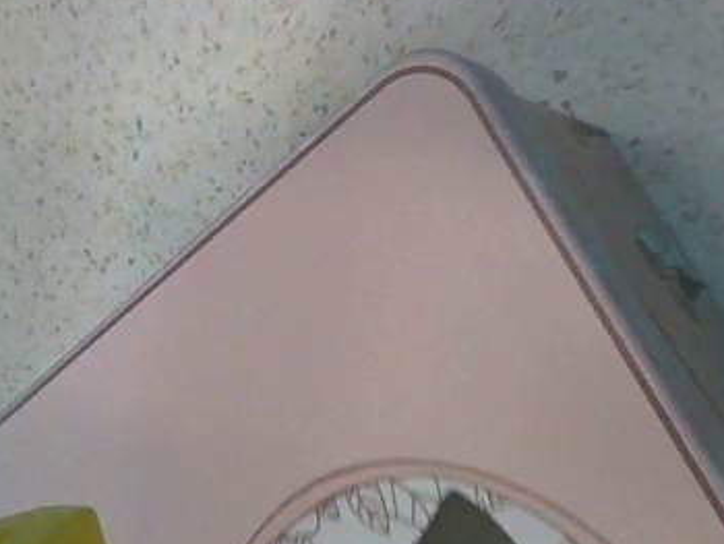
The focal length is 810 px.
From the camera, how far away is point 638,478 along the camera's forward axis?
12.7cm

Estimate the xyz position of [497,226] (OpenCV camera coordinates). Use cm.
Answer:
(2.4, -0.8, 14.1)

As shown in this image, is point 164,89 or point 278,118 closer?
point 278,118

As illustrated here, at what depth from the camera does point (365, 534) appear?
159 millimetres

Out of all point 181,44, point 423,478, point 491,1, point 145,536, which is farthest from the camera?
point 181,44

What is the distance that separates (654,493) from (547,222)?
0.157 ft

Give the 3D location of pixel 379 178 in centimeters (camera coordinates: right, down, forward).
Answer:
(0.4, -1.8, 15.5)

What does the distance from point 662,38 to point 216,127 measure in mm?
161

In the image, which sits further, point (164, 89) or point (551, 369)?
point (164, 89)

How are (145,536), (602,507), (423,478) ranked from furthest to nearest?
(145,536) > (423,478) > (602,507)

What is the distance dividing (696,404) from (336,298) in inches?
2.77

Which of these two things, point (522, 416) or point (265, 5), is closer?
point (522, 416)

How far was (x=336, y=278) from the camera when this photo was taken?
0.161 m

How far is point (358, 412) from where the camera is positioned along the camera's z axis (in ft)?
0.521

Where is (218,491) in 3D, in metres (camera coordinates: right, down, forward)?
(-0.030, 0.047, 0.181)

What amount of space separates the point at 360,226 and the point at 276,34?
146 millimetres

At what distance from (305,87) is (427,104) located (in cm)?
13.3

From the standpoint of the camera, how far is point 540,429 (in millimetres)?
137

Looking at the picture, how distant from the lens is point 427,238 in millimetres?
149

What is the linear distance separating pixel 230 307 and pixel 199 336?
1.1 cm

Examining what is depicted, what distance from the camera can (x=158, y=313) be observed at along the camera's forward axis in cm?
19.0

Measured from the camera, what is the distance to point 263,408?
0.173 meters

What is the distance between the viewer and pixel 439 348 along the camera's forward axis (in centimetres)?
14.8
